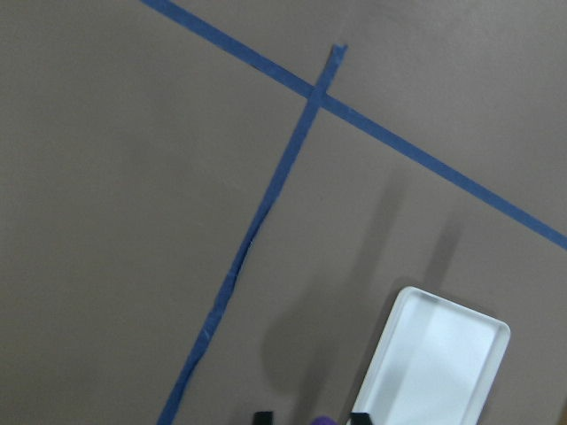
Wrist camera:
Q: From where this photo was taken, how far away is the surface at (205, 43)?
A: 26.8 cm.
Q: What's the as-the-crow-flies distance from the surface at (509, 88) to the surface at (527, 127)?
A: 3.5 cm.
Q: Please report the distance between the lens and the surface at (509, 88).
A: 32.8 cm.
Q: Distance of the surface at (527, 127) from the lens?
A: 33.5 cm.
Q: How far into the scene is the surface at (383, 352), counting from the camera?
A: 31.8 cm.
